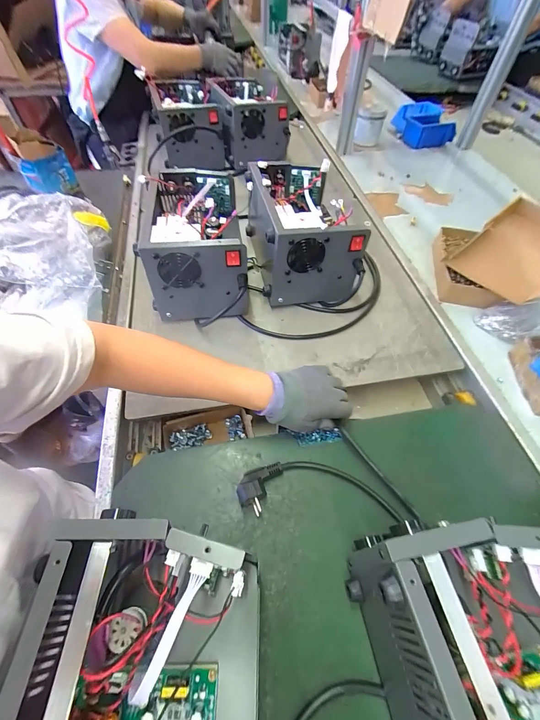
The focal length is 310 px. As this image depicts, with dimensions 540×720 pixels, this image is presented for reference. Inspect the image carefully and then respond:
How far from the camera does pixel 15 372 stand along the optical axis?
0.875ft

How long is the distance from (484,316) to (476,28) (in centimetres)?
182.6

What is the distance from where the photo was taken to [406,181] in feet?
3.204

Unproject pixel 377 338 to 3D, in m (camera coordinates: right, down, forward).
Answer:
(0.208, -0.042, 0.605)

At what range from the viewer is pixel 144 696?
0.690 feet

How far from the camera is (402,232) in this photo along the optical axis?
33.24 inches

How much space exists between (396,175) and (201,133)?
0.604 metres

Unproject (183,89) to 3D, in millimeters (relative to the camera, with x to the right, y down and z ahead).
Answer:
(-269, -837, 966)

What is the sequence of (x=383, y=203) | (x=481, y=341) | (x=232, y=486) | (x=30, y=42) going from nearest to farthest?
(x=232, y=486), (x=481, y=341), (x=383, y=203), (x=30, y=42)

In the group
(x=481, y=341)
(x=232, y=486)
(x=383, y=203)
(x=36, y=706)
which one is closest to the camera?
(x=36, y=706)

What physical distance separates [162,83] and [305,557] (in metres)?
1.284

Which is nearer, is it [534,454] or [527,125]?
[534,454]

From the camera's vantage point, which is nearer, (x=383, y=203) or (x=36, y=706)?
(x=36, y=706)

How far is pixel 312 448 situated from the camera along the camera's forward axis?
18.00 inches

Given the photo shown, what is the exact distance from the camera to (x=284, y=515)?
0.411 metres

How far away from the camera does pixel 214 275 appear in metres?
0.537

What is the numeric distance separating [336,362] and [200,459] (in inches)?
11.28

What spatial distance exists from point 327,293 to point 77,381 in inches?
18.43

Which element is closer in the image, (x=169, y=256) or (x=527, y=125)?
(x=169, y=256)

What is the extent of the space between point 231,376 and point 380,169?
95.4 centimetres

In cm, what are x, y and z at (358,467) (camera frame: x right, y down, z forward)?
(12.6, 15.3, 44.3)

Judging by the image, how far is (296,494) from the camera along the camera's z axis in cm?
42.9

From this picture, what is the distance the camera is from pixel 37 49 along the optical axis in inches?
54.77
